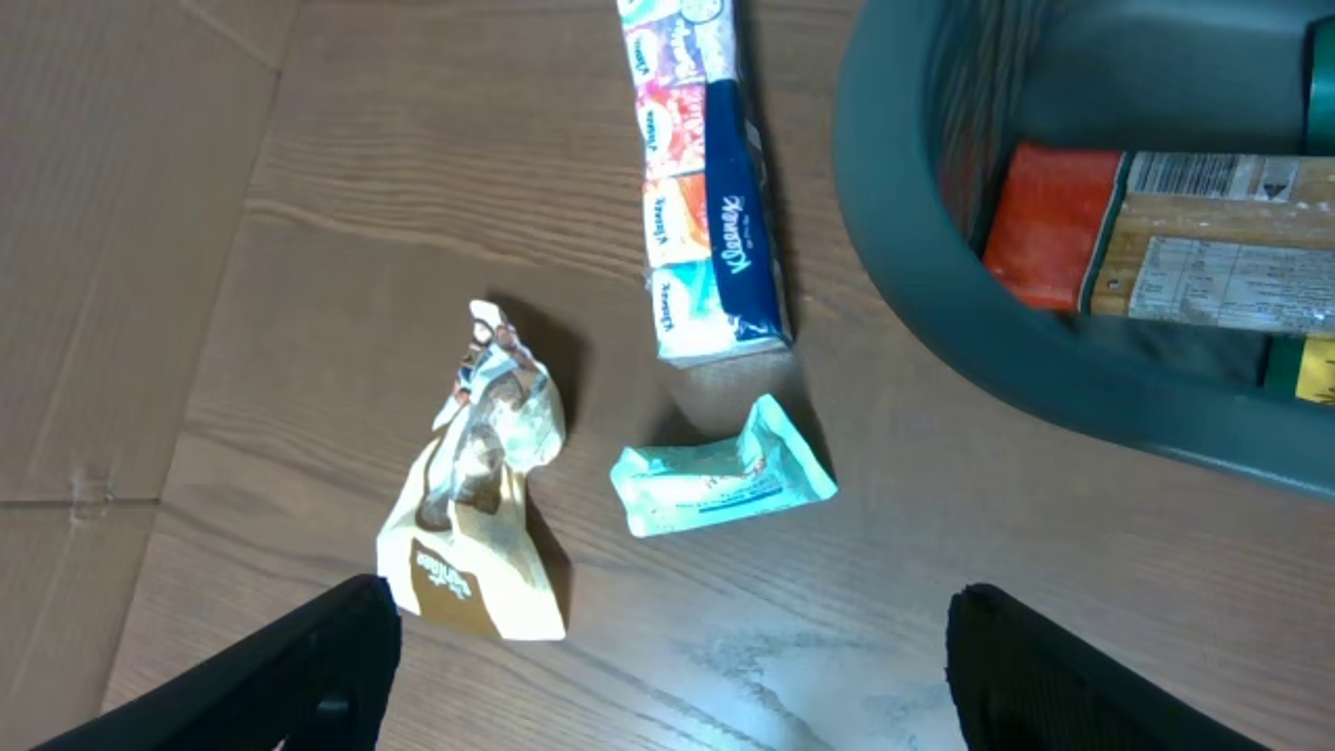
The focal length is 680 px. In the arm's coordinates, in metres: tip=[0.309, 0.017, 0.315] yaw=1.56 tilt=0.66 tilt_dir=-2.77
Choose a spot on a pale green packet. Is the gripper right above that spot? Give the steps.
Pale green packet: at (747, 476)
Where the gripper would land: (818, 512)
Gap right in the picture ≈ -0.033 m
Gap up in the picture ≈ 0.021 m
Picture right, in the arm's axes = (cos(yaw), sin(yaw)) = (cos(1.56), sin(1.56)) = (0.011, 1.000)
Picture up, in the arm's axes = (-sin(yaw), cos(yaw)) = (-1.000, 0.011)
Move = gap right * picture right + gap up * picture up = -0.033 * (0.011, 1.000) + 0.021 * (-1.000, 0.011) = (-0.021, -0.033) m
New position = tip + move = (0.309, 0.017) + (-0.021, -0.033) = (0.288, -0.016) m
Length of the move = sqrt((-0.021)^2 + (-0.033)^2) = 0.039 m
Lined up (within 0.02 m)? 0.039 >= 0.02, so no
